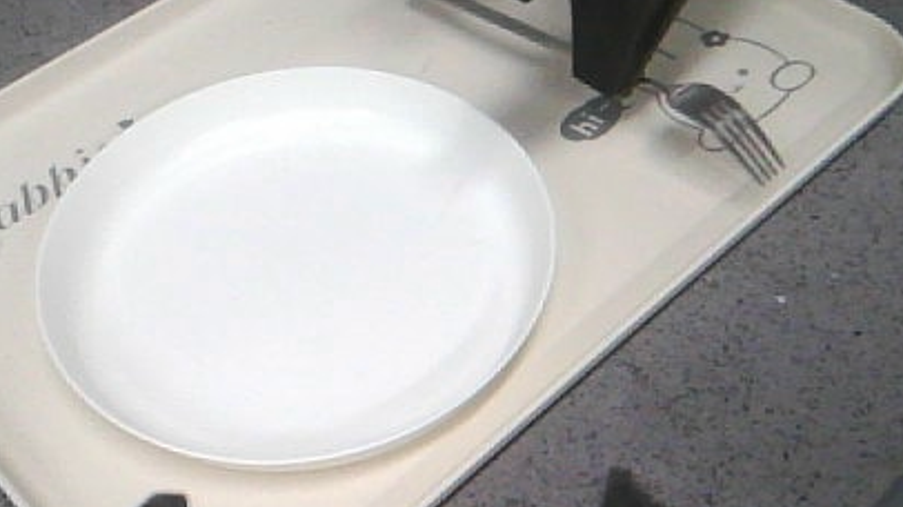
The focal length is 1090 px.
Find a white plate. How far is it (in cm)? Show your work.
Pixel: (299, 265)
Opposite edges: (38, 266), (552, 266)
Apparent span = 552 - 38 = 514 px
True span ~ 18.2 cm
Distance from the camera = focal length * true span / apparent span = 1090 * 18.2 / 514 = 38.6 cm
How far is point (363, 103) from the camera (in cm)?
44.1
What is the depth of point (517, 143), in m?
0.41
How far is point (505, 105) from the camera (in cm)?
44.7
